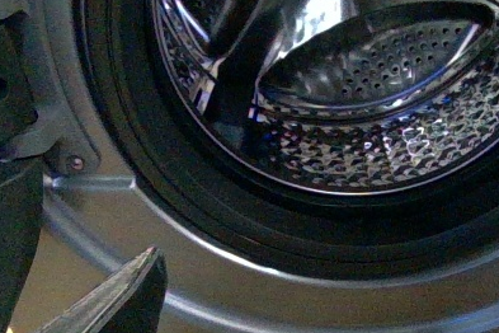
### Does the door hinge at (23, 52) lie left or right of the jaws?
Left.

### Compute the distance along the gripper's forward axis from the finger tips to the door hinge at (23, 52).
8.7 inches.

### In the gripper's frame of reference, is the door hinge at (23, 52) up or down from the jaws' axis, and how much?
Down by 0.9 inches.

